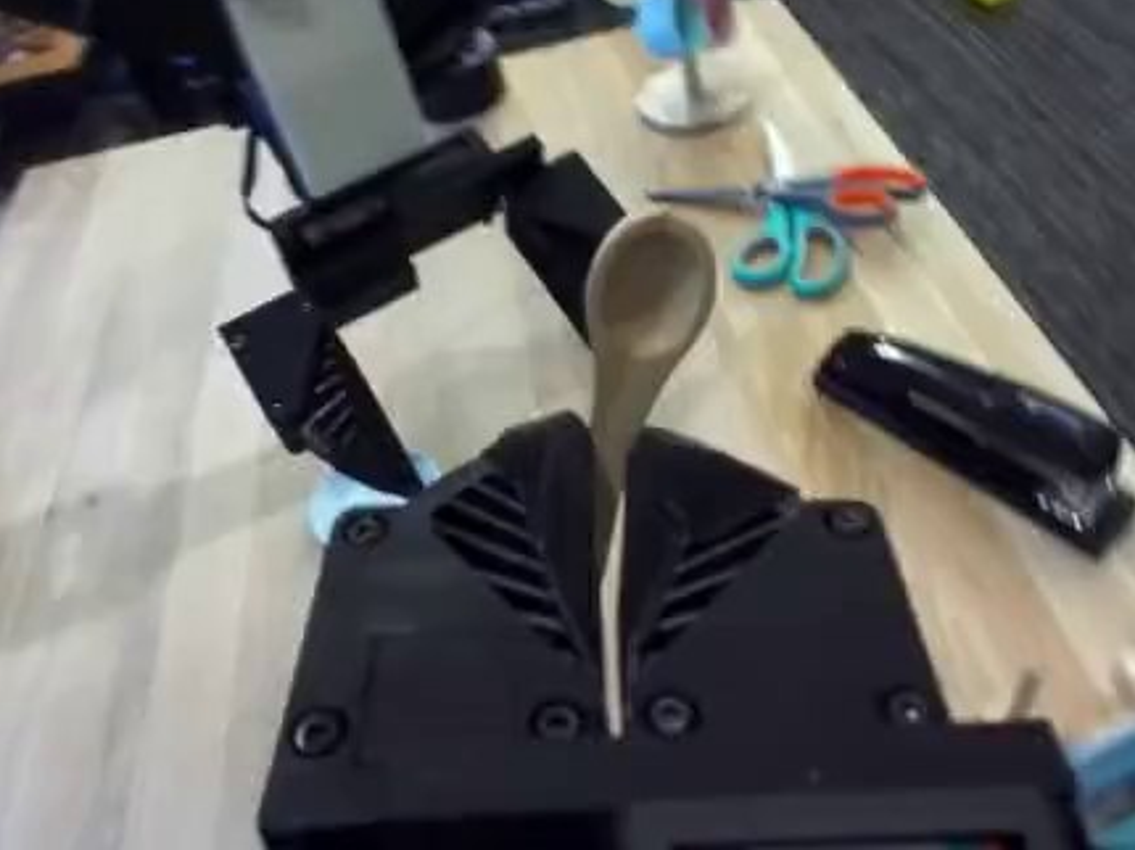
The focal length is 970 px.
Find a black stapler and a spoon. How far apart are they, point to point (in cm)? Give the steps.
Black stapler: pixel (1030, 450), depth: about 48.6 cm
Spoon: pixel (650, 299), depth: about 20.1 cm
Offset across the image: about 21.4 cm
Depth offset = 48.6 - 20.1 = 28.5 cm
Distance = sqrt(offset across the image^2 + depth offset^2) = sqrt(21.4^2 + 28.5^2) = 35.6 cm
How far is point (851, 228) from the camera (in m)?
0.695
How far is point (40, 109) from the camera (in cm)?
128.4
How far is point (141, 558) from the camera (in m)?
0.580
